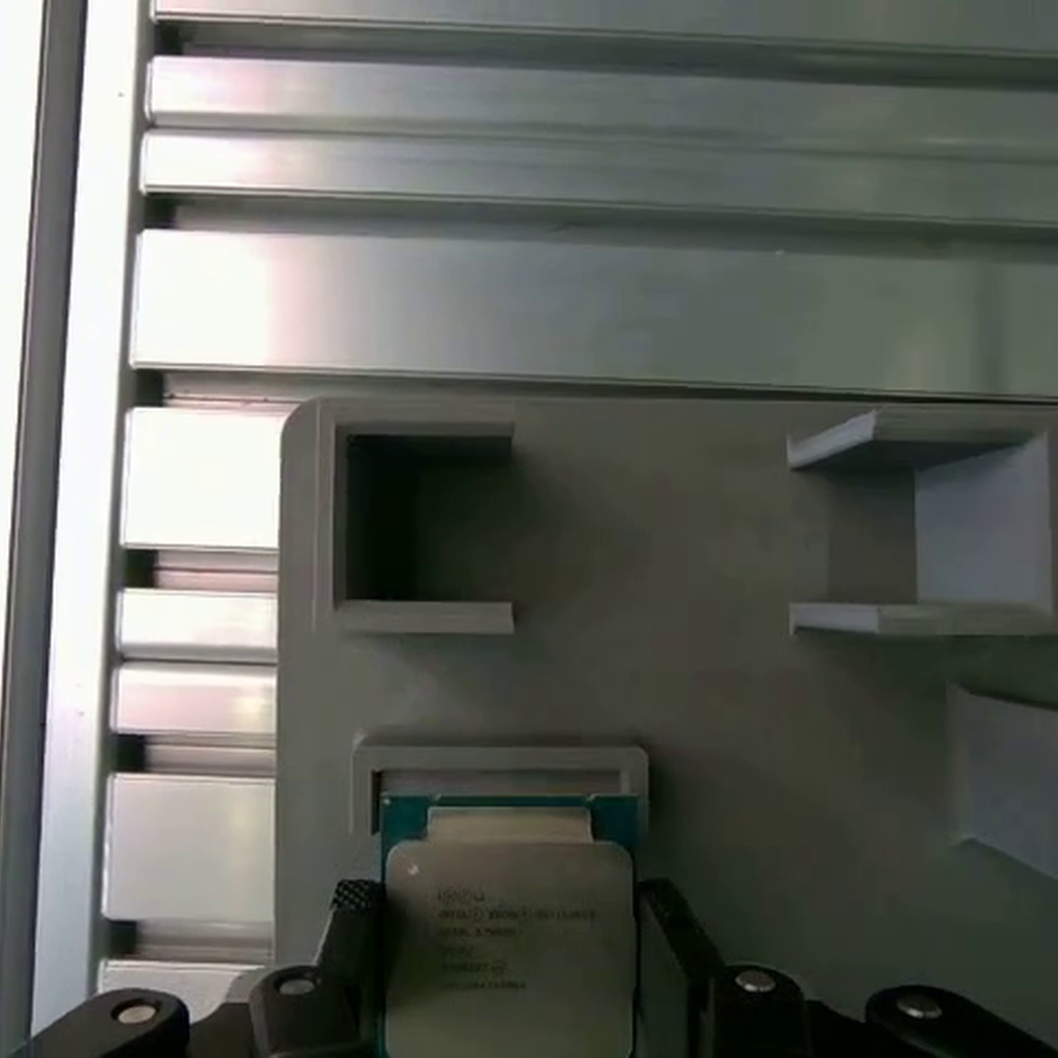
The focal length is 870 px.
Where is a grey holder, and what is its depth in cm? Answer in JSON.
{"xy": [964, 479], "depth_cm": 16.6}
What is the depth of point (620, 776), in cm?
16.8
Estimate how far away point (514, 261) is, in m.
0.191
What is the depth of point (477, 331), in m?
0.191
